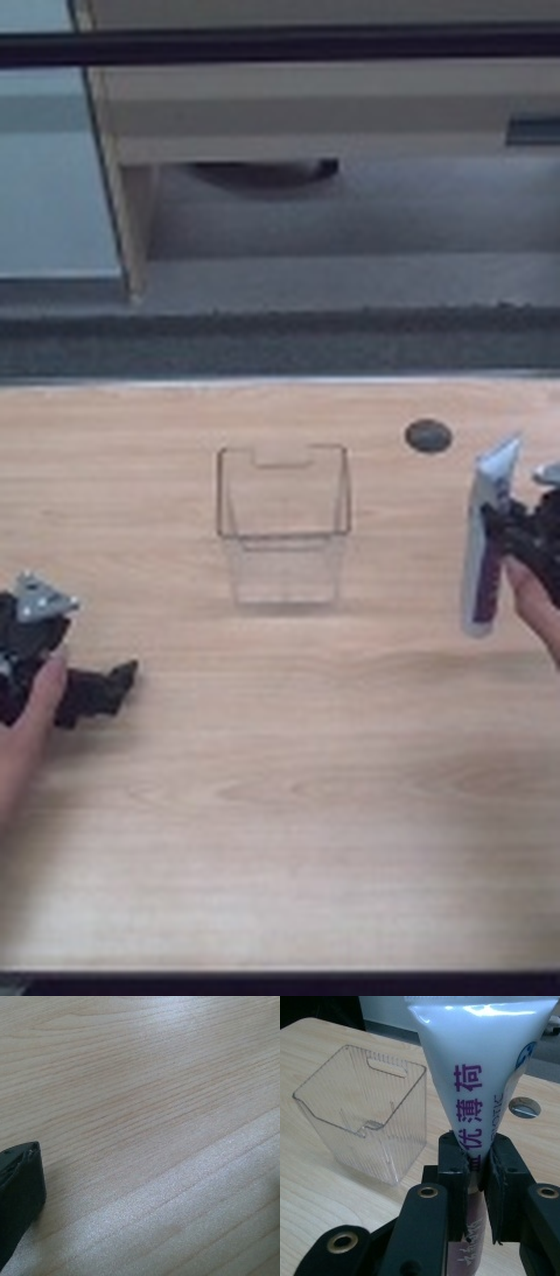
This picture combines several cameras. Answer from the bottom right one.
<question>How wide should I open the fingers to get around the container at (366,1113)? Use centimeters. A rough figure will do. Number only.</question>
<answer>14</answer>
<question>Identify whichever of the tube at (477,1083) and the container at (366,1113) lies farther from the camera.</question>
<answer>container</answer>
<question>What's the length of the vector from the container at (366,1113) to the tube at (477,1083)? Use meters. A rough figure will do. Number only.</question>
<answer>0.31</answer>
